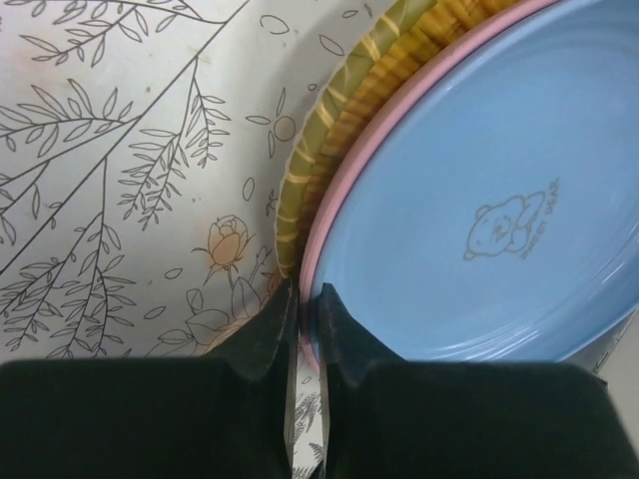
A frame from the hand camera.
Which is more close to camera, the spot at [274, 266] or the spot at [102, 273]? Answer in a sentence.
I'd say the spot at [102, 273].
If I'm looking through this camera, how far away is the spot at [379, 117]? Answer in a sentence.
I'd say 10.7 centimeters.
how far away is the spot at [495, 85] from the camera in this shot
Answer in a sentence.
That's 12.8 centimeters.
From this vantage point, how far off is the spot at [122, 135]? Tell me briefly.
Maybe 11.1 centimeters.
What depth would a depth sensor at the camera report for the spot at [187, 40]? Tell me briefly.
About 11.3 centimeters.
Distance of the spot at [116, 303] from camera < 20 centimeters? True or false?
true
